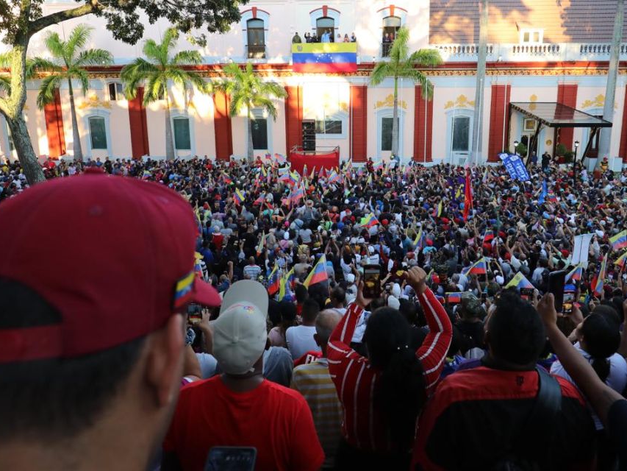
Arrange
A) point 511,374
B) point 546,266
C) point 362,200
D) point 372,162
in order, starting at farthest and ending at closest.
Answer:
point 372,162, point 362,200, point 546,266, point 511,374

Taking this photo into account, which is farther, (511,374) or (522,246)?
(522,246)

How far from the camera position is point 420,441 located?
216 centimetres

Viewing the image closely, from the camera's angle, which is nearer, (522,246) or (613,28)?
(522,246)

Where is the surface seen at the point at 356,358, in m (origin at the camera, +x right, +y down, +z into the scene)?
(0.22, 0.64, 2.68)

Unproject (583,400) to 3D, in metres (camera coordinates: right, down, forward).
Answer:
(1.11, 0.68, 2.12)

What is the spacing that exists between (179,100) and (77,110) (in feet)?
19.0

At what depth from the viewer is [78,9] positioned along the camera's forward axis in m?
10.9

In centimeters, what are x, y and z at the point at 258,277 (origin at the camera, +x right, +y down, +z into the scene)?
(-89, 67, 844)

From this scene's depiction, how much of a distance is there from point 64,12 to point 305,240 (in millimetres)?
6865

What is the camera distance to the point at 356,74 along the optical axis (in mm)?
27534

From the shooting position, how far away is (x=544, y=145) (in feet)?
90.1

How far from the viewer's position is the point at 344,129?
2828 centimetres

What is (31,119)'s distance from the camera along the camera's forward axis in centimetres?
2897

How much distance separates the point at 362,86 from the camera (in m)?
27.7

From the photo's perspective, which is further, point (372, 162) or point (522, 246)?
point (372, 162)

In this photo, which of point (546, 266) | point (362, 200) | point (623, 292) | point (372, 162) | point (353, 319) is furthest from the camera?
point (372, 162)

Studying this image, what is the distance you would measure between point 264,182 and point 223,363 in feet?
54.1

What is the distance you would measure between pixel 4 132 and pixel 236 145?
514 inches

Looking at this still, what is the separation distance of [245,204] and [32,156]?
5.10m

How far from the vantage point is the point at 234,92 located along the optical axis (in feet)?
85.9

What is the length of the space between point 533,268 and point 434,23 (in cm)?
2236

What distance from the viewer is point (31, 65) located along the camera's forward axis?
2483 centimetres
